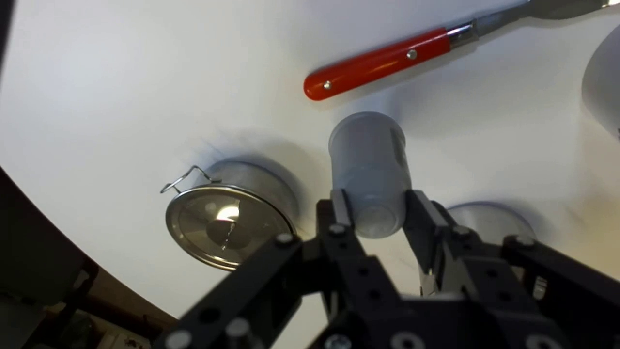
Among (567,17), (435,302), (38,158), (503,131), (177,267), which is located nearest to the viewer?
(435,302)

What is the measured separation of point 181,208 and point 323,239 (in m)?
0.173

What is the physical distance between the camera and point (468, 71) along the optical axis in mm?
214

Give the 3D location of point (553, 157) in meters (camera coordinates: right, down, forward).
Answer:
(0.167, -0.012, 0.245)

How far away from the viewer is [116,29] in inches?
8.76

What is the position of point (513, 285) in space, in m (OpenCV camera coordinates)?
(0.053, 0.029, 0.093)

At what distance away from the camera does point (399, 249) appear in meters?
0.323

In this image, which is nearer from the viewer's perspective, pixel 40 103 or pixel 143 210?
pixel 40 103

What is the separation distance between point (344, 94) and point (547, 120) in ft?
0.430

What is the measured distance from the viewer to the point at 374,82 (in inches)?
8.86

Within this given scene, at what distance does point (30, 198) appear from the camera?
338 mm

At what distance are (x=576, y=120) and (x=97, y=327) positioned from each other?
2314 mm

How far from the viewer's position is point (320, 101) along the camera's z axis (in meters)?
0.238

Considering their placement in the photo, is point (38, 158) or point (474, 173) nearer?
point (474, 173)

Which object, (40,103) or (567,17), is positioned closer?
(567,17)

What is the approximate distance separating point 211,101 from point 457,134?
0.560 ft

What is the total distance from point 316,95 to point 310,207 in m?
0.112

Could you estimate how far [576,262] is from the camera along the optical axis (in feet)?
0.365

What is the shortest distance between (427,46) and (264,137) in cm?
12.6

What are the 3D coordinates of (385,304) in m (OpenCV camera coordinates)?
(0.018, 0.031, 0.085)

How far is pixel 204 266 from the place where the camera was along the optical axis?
375 mm

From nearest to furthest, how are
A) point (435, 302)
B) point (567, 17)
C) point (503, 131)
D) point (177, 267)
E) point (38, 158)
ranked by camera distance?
point (435, 302) → point (567, 17) → point (503, 131) → point (38, 158) → point (177, 267)

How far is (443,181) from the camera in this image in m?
0.269
